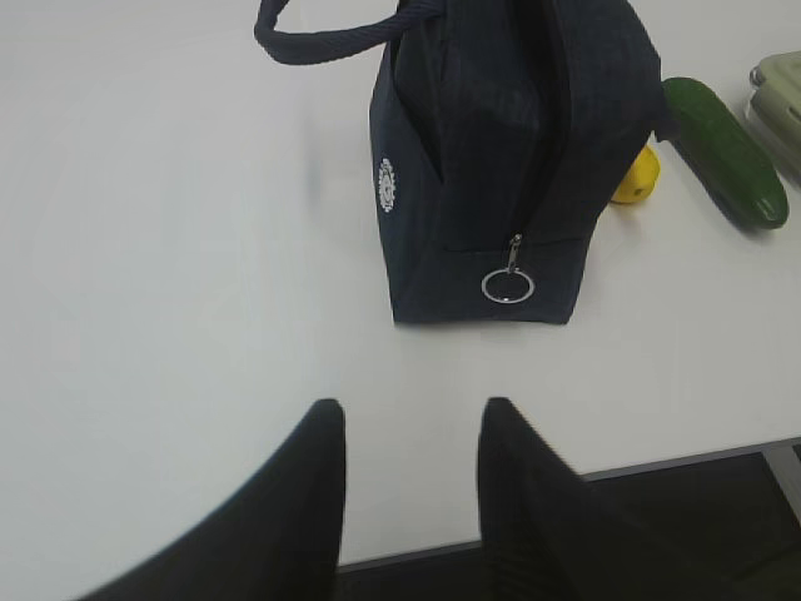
Need depth of the lunch bag at pixel (499, 138) from the camera. Use m. Reply in plain English.
That's 0.299 meters.

To point directly at the lunch bag at pixel (499, 138), which way does the arm need to shift in the wrist camera view, upward or downward? Reply in plain English.
In the picture, up.

Would you say the lunch bag at pixel (499, 138) is left or right of the gripper? Reply in plain English.
Right for the lunch bag at pixel (499, 138).

